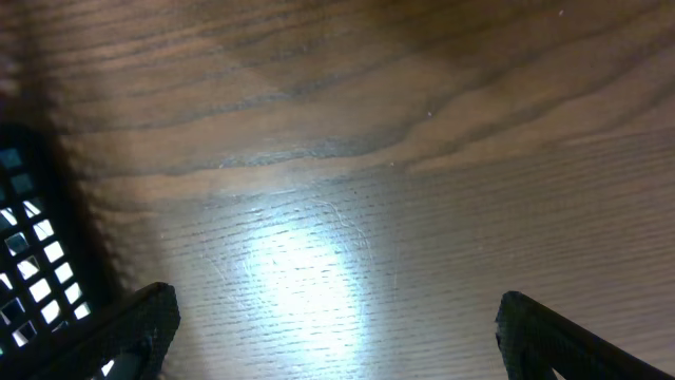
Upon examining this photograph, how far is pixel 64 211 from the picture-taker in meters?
0.18

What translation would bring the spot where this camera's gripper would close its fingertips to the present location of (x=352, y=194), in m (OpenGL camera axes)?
(0.010, 0.032, -0.088)

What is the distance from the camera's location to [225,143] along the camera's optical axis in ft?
0.58

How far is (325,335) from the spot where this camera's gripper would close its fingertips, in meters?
0.13

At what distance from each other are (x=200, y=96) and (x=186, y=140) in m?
0.03

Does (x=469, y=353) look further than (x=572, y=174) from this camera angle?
Yes

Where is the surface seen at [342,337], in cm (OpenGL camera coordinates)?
(0.5, -9.1, -21.0)

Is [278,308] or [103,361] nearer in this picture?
[103,361]

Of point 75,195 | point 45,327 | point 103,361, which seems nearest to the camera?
point 103,361

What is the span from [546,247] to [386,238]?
87mm

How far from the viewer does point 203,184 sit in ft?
0.61

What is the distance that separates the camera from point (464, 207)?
0.18m

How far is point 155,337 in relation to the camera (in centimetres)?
8.8

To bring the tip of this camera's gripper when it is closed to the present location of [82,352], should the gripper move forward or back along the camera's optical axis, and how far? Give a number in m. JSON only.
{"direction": "back", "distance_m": 0.030}

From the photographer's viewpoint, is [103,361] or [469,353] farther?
[469,353]

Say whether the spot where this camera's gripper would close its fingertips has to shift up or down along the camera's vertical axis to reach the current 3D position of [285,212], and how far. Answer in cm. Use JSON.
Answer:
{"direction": "up", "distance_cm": 2.2}

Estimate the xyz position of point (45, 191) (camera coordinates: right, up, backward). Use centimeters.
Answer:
(-15.0, -0.2, -17.6)

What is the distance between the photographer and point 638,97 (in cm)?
16.1

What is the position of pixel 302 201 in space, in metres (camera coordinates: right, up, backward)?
(-0.017, -0.007, -0.185)

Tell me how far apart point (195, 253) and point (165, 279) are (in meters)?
0.03

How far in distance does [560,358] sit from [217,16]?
0.18 meters

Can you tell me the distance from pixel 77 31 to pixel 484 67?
19.7 cm

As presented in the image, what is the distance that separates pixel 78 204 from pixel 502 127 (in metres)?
0.23

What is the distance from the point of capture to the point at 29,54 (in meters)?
0.17

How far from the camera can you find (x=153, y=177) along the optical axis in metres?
0.19

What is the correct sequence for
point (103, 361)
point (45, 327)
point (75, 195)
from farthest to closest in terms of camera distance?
point (75, 195) → point (45, 327) → point (103, 361)

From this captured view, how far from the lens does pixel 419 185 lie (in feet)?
0.59
